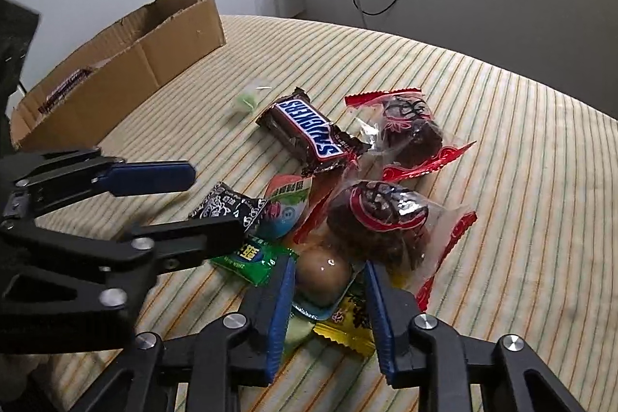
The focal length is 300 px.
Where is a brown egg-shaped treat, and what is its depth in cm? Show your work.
Position in the image: (323, 273)
Opposite edges: (296, 261), (344, 289)
Size in pixels = √((344 - 296)² + (289 - 261)²) = 56 px
Actual size ≈ 2.3 cm
Depth = focal length · actual size / size in pixels = 300 · 2.3 / 56 = 12.3 cm
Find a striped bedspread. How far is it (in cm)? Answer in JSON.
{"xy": [571, 169], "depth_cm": 15.4}
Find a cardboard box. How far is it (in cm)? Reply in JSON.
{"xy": [156, 41], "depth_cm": 22.2}
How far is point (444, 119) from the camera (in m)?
0.191
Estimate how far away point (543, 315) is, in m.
0.107
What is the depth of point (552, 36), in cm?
37.9
